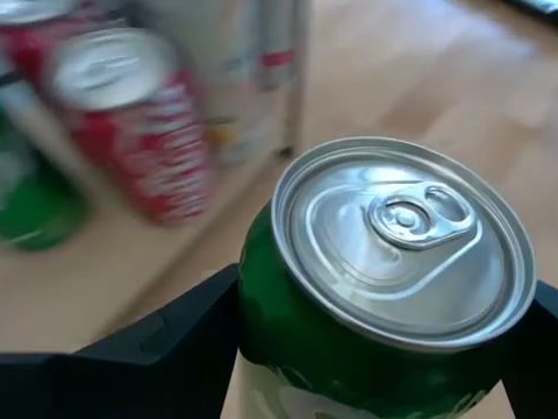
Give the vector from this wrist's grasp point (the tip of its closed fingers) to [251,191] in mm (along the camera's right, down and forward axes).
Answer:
(-46, -37, 251)

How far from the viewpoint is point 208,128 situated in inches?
10.27

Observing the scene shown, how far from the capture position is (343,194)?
80 mm

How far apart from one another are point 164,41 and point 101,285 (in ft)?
0.556

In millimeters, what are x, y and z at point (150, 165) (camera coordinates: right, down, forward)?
(-69, -24, 212)

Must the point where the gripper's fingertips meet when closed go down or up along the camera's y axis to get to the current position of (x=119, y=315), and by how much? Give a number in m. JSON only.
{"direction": "down", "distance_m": 0.052}

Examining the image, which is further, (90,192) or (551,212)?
(551,212)

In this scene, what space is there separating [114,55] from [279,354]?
184mm

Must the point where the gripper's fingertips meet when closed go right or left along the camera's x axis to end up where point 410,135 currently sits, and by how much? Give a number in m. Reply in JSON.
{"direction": "right", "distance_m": 0.122}

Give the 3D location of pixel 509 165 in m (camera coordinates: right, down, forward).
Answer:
(0.246, -0.047, 0.378)

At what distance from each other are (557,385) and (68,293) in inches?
11.26

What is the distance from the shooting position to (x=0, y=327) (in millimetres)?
260

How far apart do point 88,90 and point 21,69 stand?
59mm

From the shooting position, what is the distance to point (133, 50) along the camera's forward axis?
201 millimetres

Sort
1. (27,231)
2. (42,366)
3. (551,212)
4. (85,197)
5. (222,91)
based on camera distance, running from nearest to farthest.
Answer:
(42,366), (222,91), (27,231), (85,197), (551,212)

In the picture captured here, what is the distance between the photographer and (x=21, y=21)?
0.210 metres

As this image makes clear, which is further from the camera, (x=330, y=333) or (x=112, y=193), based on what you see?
(x=112, y=193)

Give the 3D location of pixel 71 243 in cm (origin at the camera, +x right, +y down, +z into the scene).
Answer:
(-15.0, 2.5, 28.8)

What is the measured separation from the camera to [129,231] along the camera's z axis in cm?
29.3

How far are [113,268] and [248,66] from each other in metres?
0.169

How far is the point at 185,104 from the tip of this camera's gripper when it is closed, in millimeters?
153

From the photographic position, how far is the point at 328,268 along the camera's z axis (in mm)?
69

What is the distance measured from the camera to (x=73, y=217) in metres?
0.289

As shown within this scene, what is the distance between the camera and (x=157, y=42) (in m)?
0.204

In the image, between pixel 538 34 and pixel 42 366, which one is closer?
pixel 42 366

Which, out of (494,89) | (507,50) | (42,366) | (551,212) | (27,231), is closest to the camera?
(42,366)

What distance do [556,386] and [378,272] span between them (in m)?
0.036
